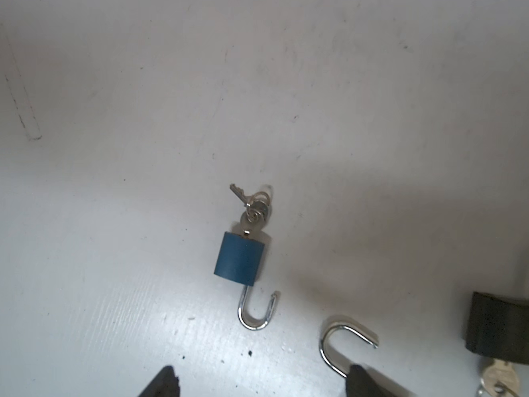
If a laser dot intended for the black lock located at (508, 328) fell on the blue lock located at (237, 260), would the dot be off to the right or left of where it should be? left
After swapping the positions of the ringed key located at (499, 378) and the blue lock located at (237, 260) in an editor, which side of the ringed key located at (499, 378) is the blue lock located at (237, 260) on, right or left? right
